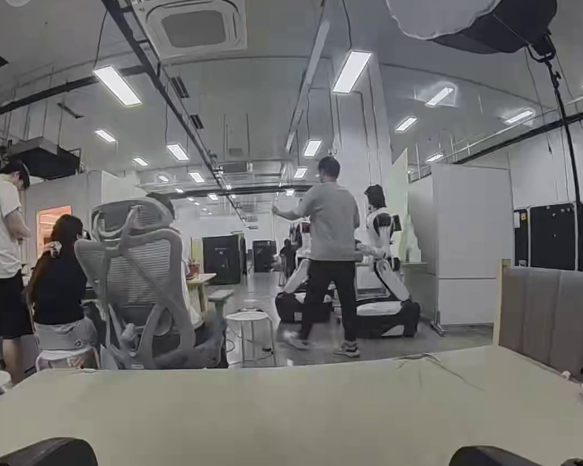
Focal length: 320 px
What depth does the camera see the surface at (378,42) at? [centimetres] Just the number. 549.4
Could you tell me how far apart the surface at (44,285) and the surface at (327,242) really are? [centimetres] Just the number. 218.4
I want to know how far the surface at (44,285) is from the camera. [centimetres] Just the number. 129.5
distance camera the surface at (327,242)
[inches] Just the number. 110.0
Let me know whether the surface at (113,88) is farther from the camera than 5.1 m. No
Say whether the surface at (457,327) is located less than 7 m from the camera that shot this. Yes
